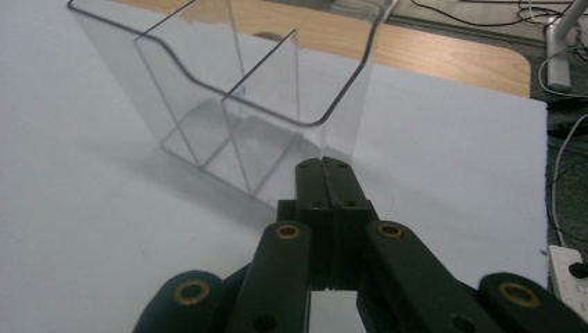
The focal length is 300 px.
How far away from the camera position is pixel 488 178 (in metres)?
0.19

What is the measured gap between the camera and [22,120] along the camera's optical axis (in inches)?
9.39

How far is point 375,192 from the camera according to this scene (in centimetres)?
19.0

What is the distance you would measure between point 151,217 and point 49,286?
0.06 meters

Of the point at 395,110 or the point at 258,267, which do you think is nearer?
the point at 258,267

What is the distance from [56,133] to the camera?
0.23 meters

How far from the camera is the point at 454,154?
0.20 metres

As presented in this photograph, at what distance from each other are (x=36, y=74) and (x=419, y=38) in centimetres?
37.0

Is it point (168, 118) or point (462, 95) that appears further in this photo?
point (462, 95)

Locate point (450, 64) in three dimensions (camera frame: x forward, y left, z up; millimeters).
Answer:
(287, -150, 97)

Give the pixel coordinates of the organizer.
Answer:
(243, 89)

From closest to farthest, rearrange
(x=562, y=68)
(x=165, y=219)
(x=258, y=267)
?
1. (x=258, y=267)
2. (x=165, y=219)
3. (x=562, y=68)

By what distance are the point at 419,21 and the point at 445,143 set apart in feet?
4.75

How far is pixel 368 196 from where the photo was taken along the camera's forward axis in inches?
7.42

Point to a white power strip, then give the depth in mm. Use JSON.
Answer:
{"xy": [569, 267], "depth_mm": 732}

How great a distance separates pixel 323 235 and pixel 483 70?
0.28 m

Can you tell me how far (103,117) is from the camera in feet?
0.78

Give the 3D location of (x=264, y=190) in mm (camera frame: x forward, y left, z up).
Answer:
(180, 17, -15)

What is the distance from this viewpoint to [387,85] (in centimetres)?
24.4
